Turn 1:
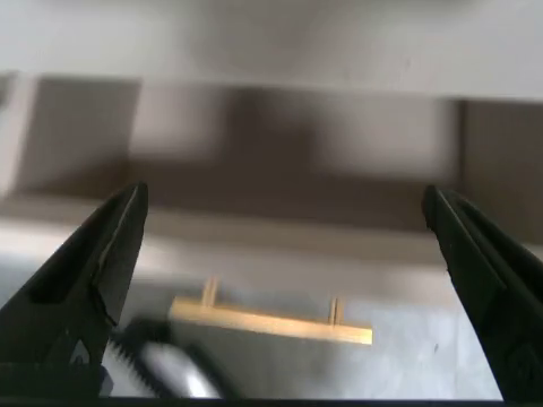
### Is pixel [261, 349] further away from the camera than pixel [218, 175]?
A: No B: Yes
B

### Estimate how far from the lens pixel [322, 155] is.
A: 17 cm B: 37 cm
B

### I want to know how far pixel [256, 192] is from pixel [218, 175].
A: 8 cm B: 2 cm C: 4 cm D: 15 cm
C

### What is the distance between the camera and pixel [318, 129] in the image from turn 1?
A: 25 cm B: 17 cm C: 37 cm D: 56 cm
C

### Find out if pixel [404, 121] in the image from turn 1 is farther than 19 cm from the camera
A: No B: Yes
B

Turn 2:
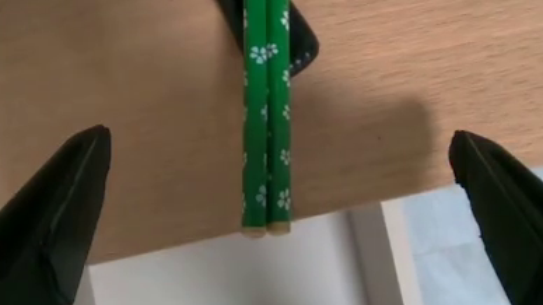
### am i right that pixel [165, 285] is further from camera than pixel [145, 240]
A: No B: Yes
B

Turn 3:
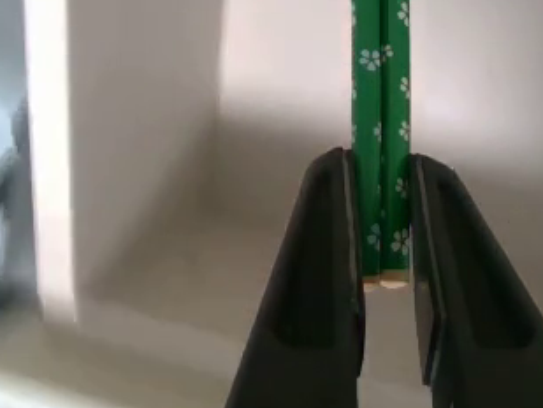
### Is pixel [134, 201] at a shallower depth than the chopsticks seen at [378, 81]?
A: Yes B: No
B

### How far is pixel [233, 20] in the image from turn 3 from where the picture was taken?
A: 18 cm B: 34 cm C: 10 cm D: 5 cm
B

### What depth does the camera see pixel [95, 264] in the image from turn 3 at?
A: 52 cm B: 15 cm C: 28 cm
C

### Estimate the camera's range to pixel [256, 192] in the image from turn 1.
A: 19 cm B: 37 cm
B

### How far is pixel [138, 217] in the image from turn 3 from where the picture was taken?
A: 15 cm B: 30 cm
B

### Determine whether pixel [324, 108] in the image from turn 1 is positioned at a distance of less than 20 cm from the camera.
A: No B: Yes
A

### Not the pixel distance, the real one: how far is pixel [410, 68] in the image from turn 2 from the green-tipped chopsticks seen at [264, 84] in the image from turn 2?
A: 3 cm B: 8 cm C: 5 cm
C

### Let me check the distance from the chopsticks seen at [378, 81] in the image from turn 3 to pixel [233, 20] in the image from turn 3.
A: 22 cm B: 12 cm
A

